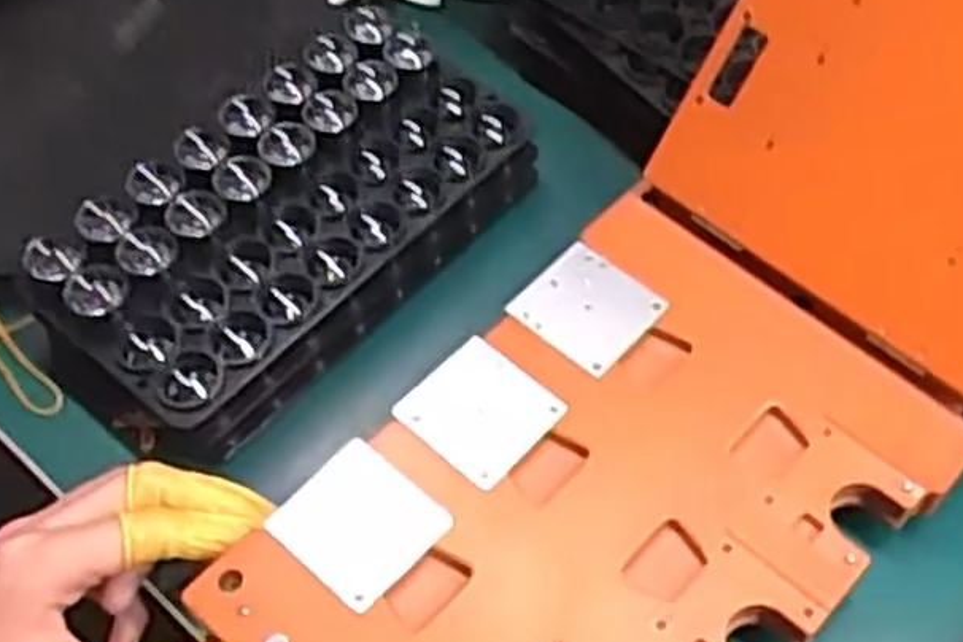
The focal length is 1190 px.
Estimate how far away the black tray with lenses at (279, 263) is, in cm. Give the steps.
Endpoints: (74, 400), (448, 68)
Physical size ≈ 20.3 cm
Size in pixels = √((448 − 74)² + (400 − 68)²) = 500 px
Depth = focal length × physical size ÷ size in pixels = 1190 × 20.3 ÷ 500 = 48.3 cm
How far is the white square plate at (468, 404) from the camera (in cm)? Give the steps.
Endpoints: (431, 371), (528, 453)
Physical size ≈ 4.6 cm
Size in pixels = √((528 − 431)² + (453 − 371)²) = 127 px
Depth = focal length × physical size ÷ size in pixels = 1190 × 4.6 ÷ 127 = 43.1 cm
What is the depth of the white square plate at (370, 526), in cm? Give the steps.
Endpoints: (405, 475), (311, 574)
Physical size ≈ 4.7 cm
Size in pixels = √((405 − 311)² + (574 − 475)²) = 137 px
Depth = focal length × physical size ÷ size in pixels = 1190 × 4.7 ÷ 137 = 40.8 cm
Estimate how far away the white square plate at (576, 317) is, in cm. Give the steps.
Endpoints: (540, 273), (635, 344)
Physical size ≈ 4.6 cm
Size in pixels = √((635 − 540)² + (344 − 273)²) = 119 px
Depth = focal length × physical size ÷ size in pixels = 1190 × 4.6 ÷ 119 = 46.0 cm
